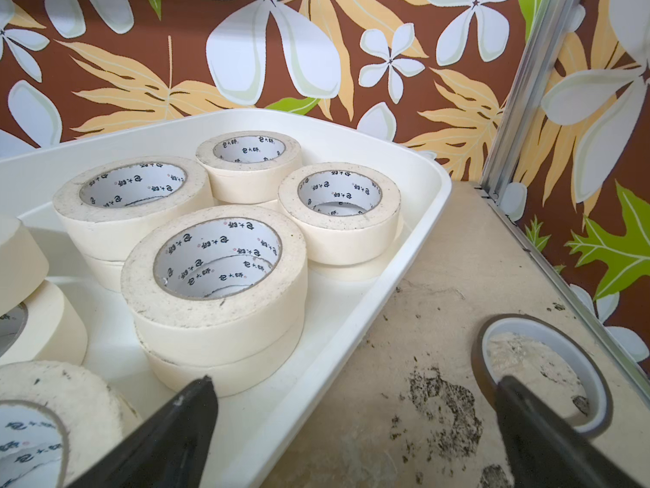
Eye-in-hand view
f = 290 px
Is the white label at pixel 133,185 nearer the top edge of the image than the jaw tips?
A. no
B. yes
B.
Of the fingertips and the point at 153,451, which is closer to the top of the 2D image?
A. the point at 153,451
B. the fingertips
B.
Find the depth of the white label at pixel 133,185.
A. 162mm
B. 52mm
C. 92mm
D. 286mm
D.
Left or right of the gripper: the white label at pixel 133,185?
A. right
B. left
B.
